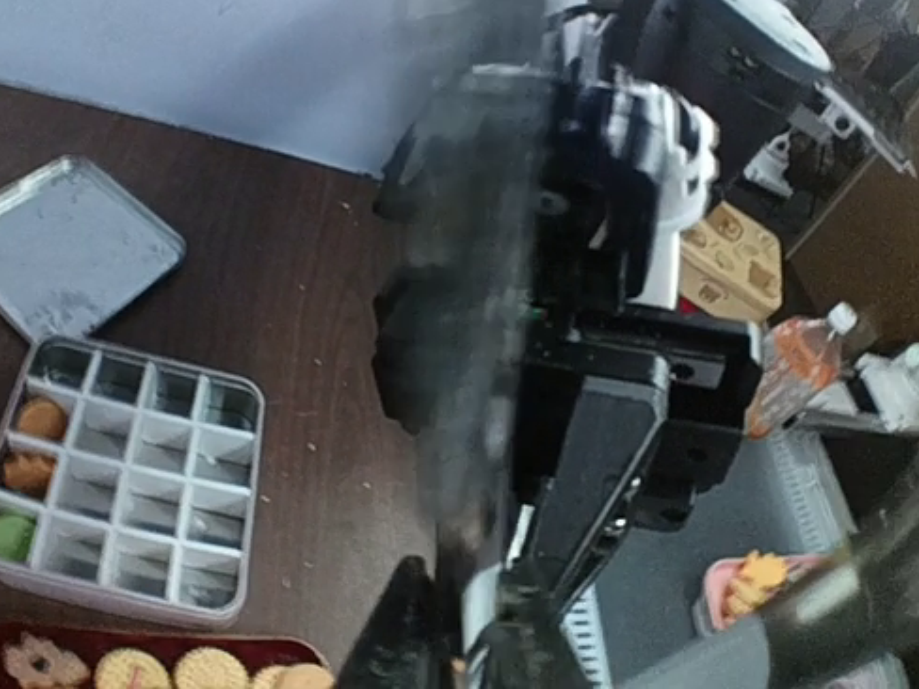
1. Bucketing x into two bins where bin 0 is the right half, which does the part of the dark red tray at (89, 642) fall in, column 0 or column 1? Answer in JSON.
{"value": "column 1"}
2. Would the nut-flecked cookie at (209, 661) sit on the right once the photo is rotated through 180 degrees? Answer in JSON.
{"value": "yes"}
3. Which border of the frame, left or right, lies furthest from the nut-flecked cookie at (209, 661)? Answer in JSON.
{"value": "right"}
